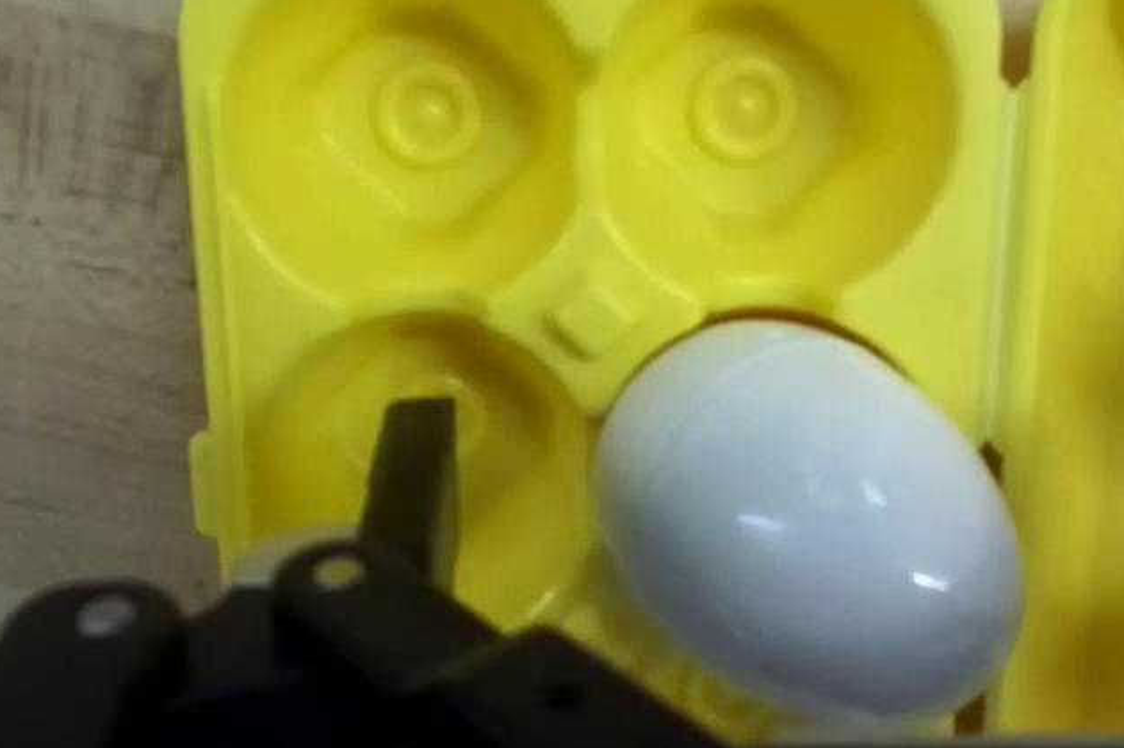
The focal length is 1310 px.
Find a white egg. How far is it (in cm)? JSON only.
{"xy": [809, 517], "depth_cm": 15.1}
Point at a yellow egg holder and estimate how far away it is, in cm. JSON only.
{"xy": [586, 316], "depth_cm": 16.7}
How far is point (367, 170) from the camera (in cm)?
19.2
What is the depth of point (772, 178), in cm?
19.3
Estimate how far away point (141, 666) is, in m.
0.10
